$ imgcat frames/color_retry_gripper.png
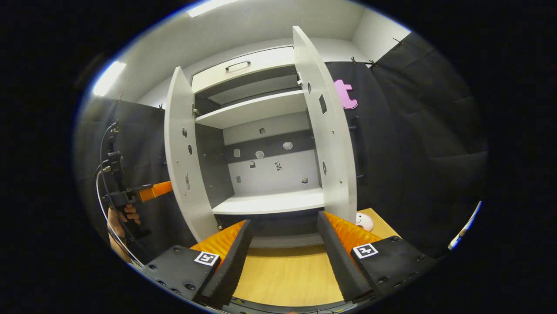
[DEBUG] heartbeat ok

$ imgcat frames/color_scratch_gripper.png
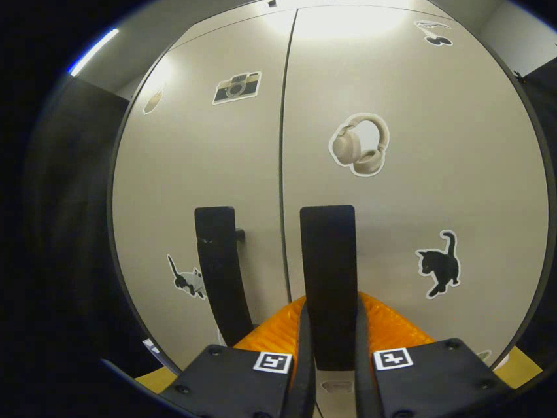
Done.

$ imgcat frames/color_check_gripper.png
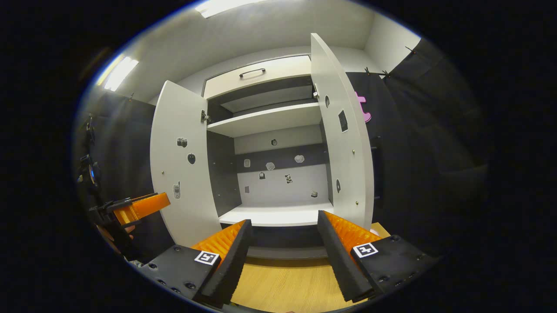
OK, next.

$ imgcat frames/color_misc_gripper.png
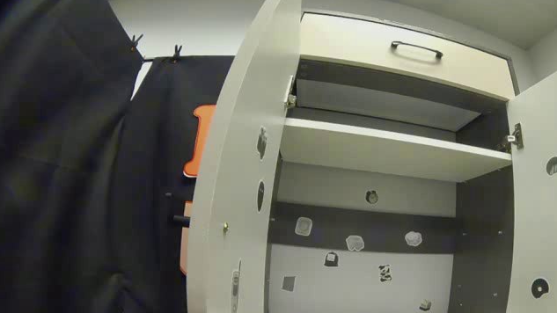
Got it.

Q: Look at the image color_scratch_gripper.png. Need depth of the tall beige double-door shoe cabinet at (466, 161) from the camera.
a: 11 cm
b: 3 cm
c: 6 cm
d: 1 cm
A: a
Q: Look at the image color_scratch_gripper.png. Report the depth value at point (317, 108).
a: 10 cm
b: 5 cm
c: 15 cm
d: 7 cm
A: c
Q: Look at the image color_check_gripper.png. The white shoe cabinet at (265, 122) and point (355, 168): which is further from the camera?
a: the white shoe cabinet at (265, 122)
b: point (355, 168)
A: a
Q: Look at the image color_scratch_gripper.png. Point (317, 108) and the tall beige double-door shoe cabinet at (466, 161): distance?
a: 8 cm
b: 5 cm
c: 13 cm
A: c
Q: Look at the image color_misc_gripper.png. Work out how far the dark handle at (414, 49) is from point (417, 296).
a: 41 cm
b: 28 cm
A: b
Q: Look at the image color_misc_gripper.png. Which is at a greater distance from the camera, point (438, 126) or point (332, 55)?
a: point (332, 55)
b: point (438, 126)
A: b
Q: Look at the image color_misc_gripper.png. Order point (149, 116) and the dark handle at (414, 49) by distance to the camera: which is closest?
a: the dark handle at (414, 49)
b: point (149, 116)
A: a
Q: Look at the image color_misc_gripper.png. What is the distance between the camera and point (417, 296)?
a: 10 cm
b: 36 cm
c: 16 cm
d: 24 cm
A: d
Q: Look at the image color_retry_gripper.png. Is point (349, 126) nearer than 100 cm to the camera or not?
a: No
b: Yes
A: b
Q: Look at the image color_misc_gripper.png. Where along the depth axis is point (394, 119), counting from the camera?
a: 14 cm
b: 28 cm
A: b
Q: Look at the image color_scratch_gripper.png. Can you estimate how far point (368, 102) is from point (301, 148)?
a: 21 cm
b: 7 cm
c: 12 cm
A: b
